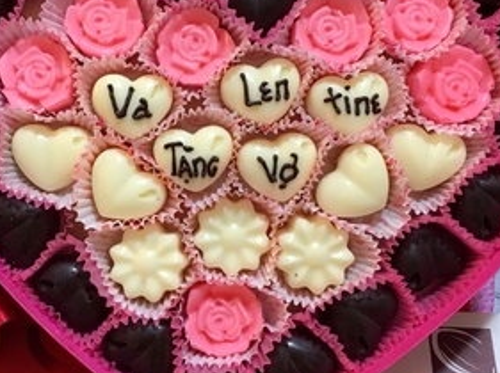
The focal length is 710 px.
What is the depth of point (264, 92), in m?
0.246
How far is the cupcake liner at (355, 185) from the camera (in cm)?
23.4
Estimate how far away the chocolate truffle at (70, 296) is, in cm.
24.6
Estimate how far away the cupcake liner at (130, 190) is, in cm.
23.4
